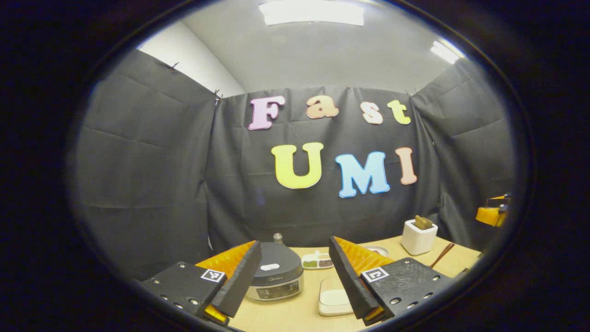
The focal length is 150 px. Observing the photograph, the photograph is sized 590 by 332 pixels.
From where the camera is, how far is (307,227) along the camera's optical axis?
2.970ft

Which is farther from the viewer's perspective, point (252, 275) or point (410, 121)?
point (410, 121)

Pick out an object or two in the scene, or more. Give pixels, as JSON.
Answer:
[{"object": "plain white wall", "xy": [184, 60]}]

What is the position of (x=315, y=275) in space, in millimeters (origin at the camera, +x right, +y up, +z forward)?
(93, -534, 467)

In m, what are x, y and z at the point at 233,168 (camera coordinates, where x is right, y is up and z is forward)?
(-0.457, -0.018, 1.036)

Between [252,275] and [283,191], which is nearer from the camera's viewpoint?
[252,275]

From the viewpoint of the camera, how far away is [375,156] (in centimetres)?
94.5

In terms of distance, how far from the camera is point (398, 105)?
3.342 feet

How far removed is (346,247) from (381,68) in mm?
3072

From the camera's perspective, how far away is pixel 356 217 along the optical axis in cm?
87.7

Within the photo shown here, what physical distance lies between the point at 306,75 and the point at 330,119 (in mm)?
2100

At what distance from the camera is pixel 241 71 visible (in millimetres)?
2235

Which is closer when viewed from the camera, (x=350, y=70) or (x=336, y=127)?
(x=336, y=127)

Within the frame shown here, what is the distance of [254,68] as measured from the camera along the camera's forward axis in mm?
2156

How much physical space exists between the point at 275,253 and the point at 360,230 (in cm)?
67.6

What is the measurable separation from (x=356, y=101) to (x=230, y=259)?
1370mm

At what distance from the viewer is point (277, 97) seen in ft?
3.836

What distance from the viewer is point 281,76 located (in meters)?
2.459
